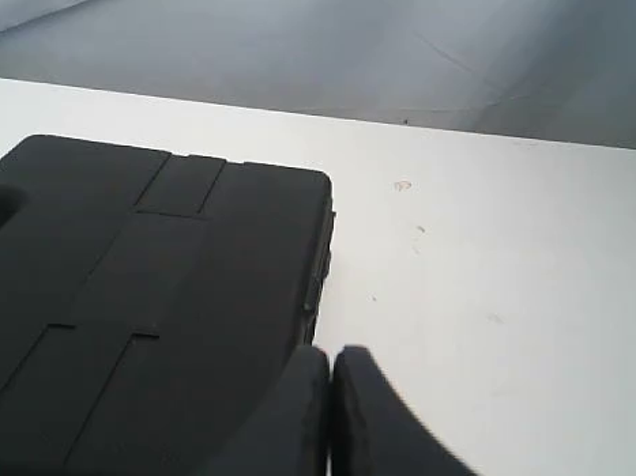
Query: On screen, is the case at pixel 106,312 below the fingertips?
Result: no
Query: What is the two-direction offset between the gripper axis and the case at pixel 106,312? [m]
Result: 0.099 meters left / 0.065 meters down
